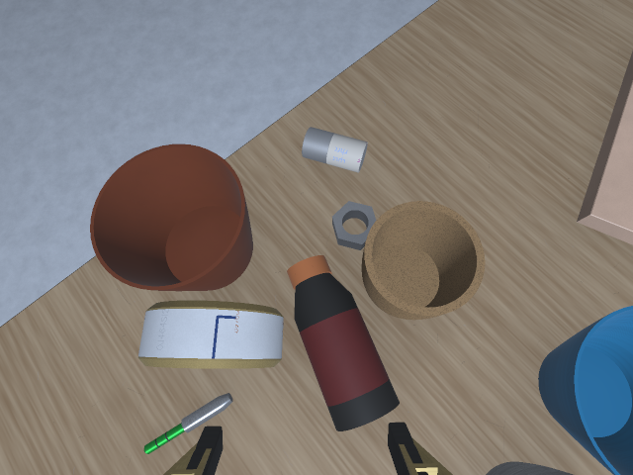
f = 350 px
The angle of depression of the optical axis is 72 degrees.
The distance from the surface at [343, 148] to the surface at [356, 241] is 7.7 cm.
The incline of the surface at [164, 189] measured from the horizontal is 81 degrees.
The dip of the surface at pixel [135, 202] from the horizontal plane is 81 degrees.
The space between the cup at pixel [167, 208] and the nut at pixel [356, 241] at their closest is 6.3 cm.
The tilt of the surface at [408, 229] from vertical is 4 degrees.
